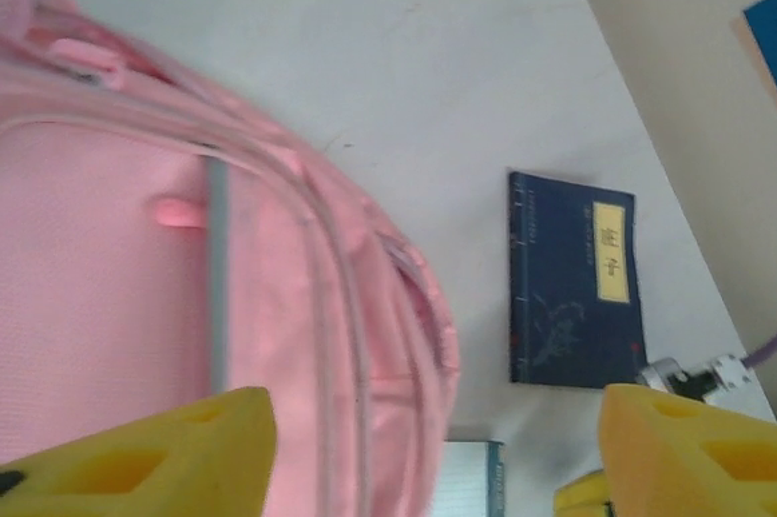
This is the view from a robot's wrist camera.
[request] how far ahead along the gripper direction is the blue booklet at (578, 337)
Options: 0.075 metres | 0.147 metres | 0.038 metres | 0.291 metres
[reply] 0.291 metres
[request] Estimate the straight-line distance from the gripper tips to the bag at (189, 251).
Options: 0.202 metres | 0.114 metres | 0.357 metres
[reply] 0.202 metres
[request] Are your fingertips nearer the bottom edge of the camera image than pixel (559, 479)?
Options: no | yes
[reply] no
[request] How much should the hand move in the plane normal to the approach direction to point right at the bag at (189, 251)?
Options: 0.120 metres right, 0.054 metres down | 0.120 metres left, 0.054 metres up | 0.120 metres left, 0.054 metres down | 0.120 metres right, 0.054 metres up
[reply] 0.120 metres left, 0.054 metres down
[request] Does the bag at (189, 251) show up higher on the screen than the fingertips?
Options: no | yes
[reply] yes
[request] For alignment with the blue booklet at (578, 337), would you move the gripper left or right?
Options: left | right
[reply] right
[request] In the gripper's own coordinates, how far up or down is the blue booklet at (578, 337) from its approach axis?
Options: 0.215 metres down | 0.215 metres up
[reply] 0.215 metres down
